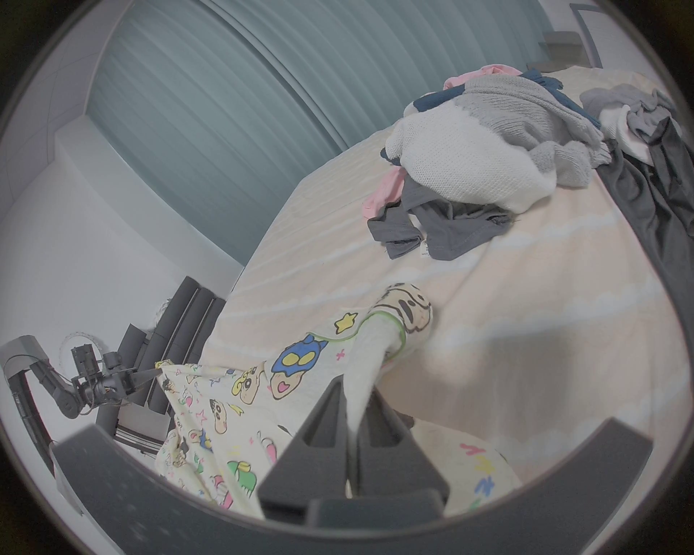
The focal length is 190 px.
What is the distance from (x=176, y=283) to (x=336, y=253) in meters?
1.907

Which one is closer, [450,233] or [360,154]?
[450,233]

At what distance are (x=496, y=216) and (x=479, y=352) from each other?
12.5cm

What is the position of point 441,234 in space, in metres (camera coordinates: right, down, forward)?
(0.089, -0.040, 0.161)

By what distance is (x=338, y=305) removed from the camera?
0.212 m

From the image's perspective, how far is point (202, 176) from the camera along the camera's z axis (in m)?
1.189

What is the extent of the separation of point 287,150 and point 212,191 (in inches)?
31.30

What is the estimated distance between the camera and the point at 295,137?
100.5 cm

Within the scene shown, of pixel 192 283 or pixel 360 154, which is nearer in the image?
pixel 360 154

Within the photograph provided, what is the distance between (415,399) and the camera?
0.109 m

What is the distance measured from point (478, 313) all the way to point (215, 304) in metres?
2.066

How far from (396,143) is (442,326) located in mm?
200

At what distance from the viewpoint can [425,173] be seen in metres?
0.146

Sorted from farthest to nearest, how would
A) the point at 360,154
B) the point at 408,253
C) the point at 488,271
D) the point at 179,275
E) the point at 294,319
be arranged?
the point at 179,275 > the point at 360,154 > the point at 294,319 > the point at 408,253 > the point at 488,271

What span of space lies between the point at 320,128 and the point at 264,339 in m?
1.221

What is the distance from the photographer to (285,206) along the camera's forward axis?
2.648ft

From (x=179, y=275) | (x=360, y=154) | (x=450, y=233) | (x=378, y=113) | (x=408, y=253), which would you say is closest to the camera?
(x=450, y=233)

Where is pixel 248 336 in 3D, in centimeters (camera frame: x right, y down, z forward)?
(-17.1, 10.3, 29.8)

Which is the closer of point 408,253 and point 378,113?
point 408,253

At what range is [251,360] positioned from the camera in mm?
248

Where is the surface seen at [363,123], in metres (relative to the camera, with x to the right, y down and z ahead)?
(0.099, -0.902, 0.898)

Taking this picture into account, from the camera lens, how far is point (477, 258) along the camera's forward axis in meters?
0.141

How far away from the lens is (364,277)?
214 mm
